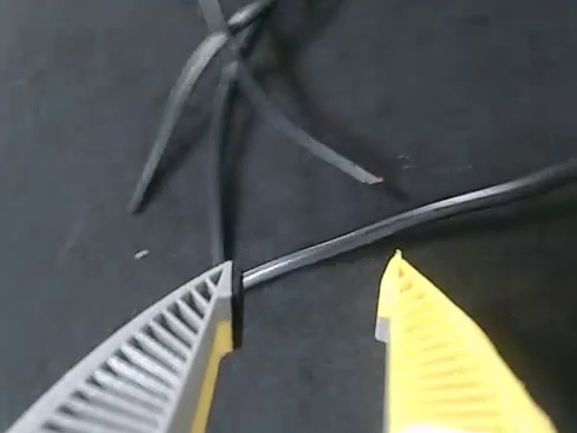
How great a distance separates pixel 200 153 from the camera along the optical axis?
0.186 meters

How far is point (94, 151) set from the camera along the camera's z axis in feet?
0.690

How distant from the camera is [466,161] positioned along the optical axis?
14.4 cm

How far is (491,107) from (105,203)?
0.451 ft

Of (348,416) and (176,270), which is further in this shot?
(176,270)

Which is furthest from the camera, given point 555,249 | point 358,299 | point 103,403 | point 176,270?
point 176,270

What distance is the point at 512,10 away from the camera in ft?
0.470

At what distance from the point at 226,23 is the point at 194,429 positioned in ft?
0.452

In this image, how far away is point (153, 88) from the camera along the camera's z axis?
20.0 centimetres

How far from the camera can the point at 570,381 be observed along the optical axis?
128 mm

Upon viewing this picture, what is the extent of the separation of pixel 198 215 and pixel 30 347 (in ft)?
0.304

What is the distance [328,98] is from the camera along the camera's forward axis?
165 millimetres

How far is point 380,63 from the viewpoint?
15.9 cm

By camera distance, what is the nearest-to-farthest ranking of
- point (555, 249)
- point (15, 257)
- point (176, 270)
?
1. point (555, 249)
2. point (176, 270)
3. point (15, 257)

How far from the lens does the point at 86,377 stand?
0.307 feet

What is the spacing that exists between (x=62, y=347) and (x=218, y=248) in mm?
80

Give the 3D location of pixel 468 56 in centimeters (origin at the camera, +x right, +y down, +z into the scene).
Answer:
(4.8, -4.3, 14.7)

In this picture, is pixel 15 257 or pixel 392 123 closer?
pixel 392 123

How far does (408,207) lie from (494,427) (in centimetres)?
7.6

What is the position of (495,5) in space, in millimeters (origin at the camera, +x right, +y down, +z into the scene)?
(54, -55, 145)

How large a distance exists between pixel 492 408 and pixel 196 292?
0.060 m

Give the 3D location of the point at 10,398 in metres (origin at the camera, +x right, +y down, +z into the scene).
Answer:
(-0.109, 0.071, 0.216)

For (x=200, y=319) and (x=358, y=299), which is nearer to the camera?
(x=200, y=319)
